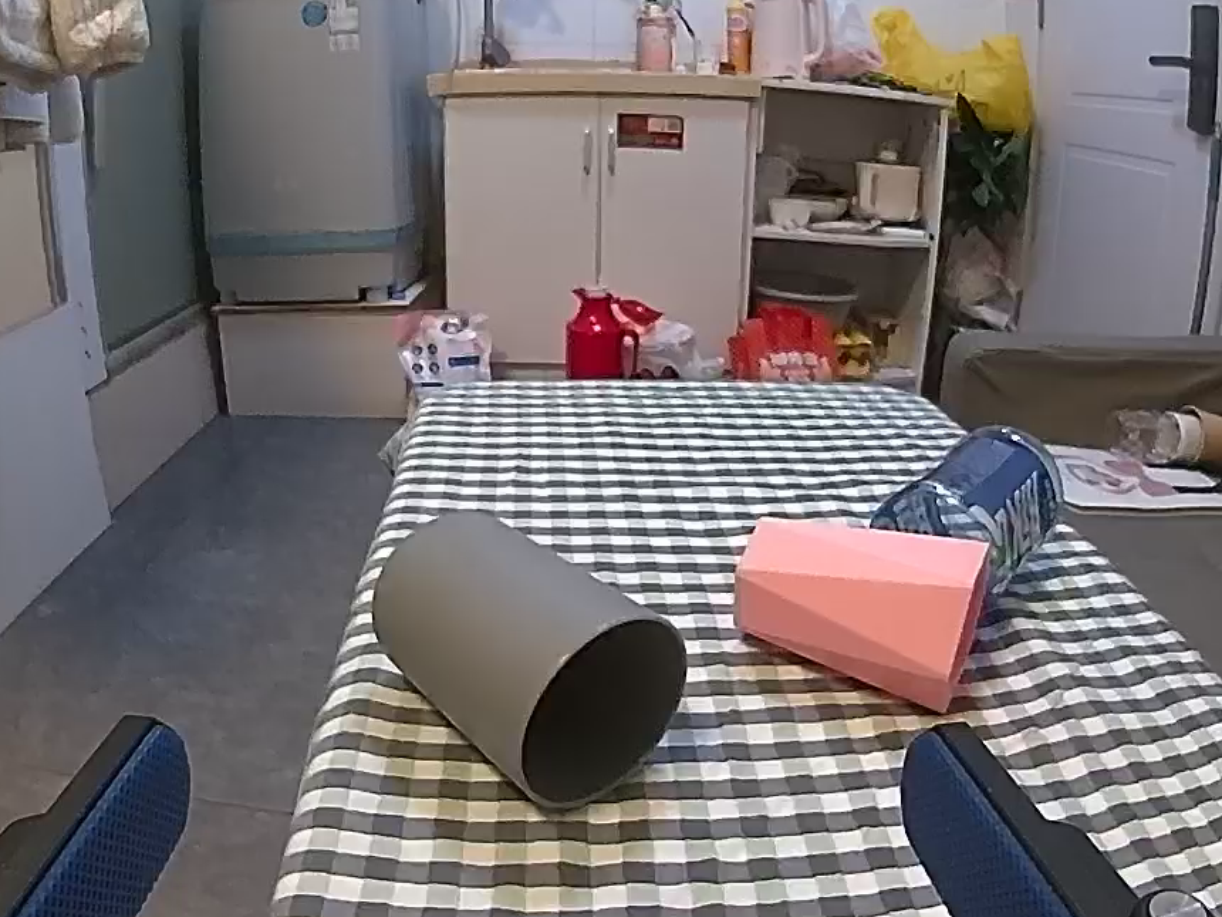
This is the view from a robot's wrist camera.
Q1. If this picture were rotated 180 degrees, would the grey cup at [526, 680] end up to the left or right of the pink faceted cup at [860, 609]?
A1. right

Q2. Does the pink faceted cup at [860, 609] come before or after the image centre in a left-to-right scan?
A2. after

